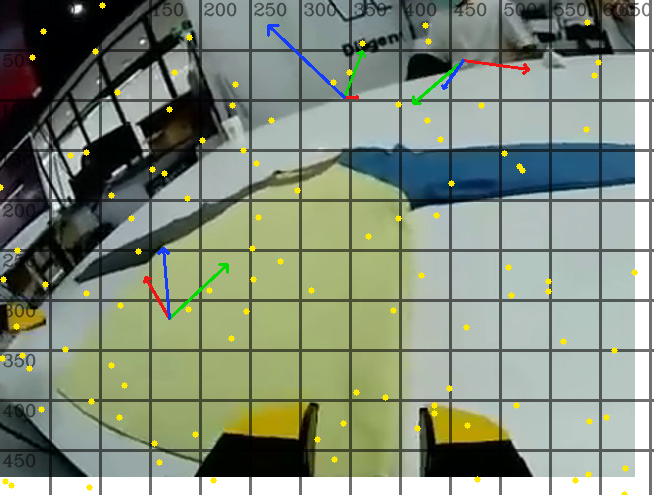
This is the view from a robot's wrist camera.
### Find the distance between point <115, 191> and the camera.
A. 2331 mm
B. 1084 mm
A.

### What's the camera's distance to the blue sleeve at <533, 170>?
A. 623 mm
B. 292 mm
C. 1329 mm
B.

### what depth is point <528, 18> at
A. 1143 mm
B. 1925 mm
B.

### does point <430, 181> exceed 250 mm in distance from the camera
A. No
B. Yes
B.

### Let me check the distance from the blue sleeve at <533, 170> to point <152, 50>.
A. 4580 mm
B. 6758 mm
A.

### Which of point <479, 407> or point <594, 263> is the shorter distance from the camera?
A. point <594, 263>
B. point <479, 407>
B.

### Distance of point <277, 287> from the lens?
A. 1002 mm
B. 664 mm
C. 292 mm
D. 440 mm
C.

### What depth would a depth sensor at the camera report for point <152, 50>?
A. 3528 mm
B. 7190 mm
A.

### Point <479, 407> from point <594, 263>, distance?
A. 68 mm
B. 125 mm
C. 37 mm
B.

